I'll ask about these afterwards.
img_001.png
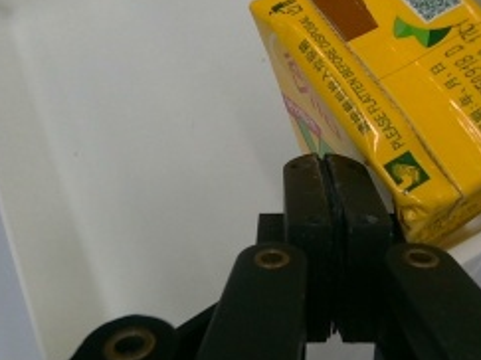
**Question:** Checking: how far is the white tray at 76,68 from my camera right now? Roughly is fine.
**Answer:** roughly 25 centimetres

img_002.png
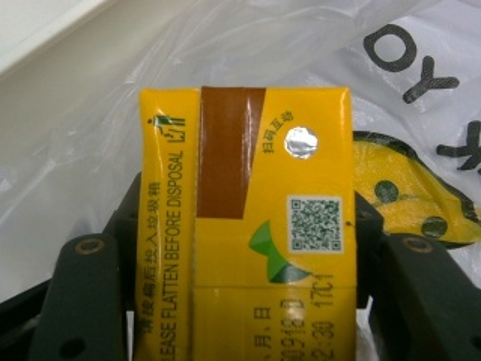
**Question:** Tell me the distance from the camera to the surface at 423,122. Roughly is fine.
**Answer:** roughly 18 centimetres

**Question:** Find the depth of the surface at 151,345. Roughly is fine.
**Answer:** roughly 7 centimetres

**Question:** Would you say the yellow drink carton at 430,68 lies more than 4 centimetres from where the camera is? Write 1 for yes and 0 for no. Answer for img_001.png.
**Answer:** 1

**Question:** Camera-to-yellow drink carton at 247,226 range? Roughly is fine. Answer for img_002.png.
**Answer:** roughly 7 centimetres

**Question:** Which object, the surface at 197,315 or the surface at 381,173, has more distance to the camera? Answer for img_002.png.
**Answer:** the surface at 381,173

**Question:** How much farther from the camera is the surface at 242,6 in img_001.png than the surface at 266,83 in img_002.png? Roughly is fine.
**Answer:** 5 centimetres

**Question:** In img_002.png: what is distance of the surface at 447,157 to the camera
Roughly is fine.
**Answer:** roughly 18 centimetres

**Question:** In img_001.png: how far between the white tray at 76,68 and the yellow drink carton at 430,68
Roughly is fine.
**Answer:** roughly 22 centimetres

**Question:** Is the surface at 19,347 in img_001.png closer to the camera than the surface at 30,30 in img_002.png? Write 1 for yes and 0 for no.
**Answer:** 0

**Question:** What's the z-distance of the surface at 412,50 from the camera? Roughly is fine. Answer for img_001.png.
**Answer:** roughly 8 centimetres

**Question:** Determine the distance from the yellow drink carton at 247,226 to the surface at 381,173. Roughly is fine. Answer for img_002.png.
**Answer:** roughly 12 centimetres

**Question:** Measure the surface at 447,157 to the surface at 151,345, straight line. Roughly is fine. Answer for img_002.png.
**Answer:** roughly 17 centimetres

